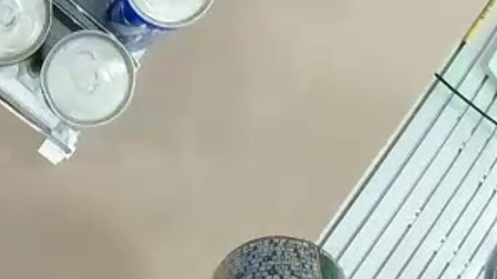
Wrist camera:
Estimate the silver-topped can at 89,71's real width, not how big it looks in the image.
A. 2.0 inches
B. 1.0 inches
A.
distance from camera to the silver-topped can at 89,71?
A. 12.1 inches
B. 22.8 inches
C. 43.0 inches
A.
